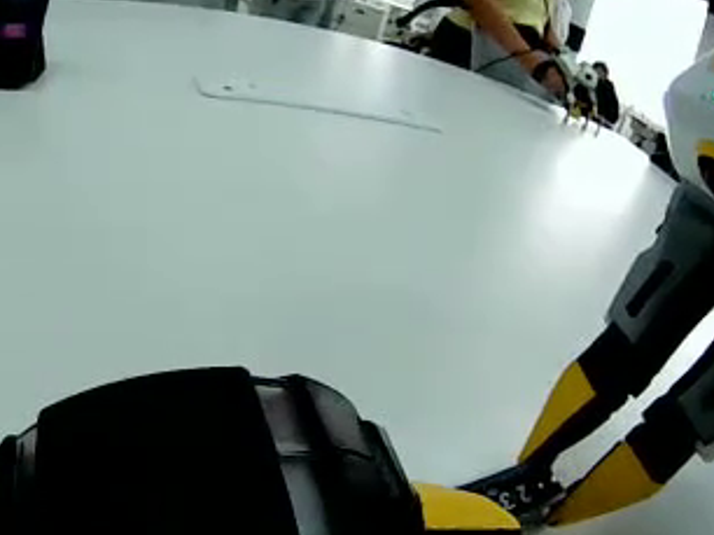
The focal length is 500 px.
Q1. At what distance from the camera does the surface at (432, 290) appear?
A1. Estimated at 29.5 centimeters.

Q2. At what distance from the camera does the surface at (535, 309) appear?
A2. Estimated at 32.6 centimeters.

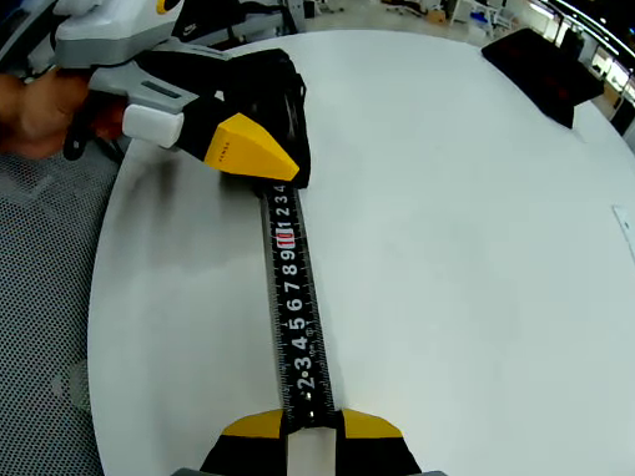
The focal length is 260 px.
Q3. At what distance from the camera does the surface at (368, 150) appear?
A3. Estimated at 19.7 centimeters.

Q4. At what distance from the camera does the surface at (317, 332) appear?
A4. Estimated at 11.4 centimeters.

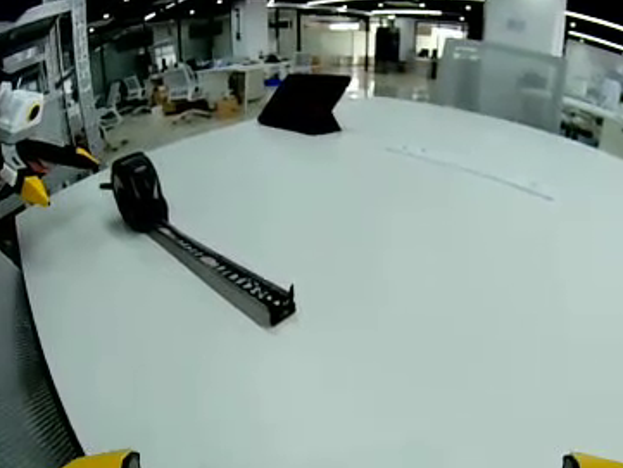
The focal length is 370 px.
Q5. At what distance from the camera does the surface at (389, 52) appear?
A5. Estimated at 535.4 centimeters.

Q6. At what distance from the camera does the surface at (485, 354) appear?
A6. Estimated at 21.7 centimeters.

